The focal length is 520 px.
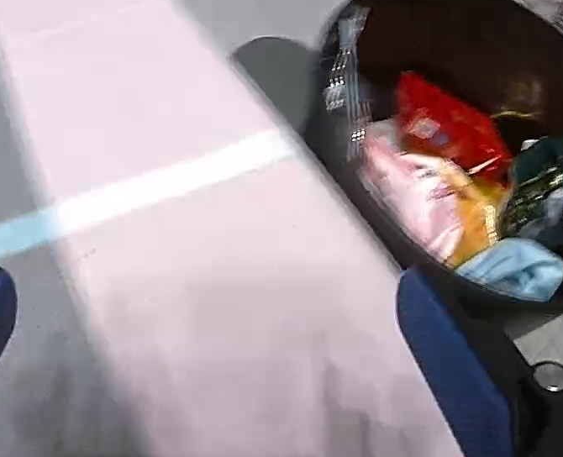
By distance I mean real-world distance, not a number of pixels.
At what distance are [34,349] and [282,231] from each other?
0.111 metres

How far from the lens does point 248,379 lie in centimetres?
18.9

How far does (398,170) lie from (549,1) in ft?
2.629

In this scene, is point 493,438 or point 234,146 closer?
point 493,438

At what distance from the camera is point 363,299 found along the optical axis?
0.692 feet

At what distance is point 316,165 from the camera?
234mm

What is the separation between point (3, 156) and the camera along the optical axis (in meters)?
0.206

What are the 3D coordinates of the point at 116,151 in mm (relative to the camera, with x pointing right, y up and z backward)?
(-73, 33, -218)

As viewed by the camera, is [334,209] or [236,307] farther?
[334,209]

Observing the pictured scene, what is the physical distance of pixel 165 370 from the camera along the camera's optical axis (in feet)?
0.604

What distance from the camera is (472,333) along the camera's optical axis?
92 mm

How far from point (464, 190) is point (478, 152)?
1.44 inches

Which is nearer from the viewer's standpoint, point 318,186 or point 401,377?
point 401,377

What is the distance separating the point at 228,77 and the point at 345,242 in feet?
0.329

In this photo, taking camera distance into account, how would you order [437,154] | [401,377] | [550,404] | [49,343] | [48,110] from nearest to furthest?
[550,404] < [49,343] < [401,377] < [48,110] < [437,154]

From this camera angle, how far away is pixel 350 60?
0.280m

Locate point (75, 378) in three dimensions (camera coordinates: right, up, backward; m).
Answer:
(-0.073, -0.058, -0.176)

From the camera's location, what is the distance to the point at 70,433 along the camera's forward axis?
0.167 m

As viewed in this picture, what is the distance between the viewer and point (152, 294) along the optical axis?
7.69 inches

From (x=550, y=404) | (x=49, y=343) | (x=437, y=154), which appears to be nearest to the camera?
(x=550, y=404)

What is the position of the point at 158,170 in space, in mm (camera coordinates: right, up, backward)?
(-53, 25, -218)

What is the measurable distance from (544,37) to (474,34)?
0.052m

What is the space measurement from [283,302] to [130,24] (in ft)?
0.544
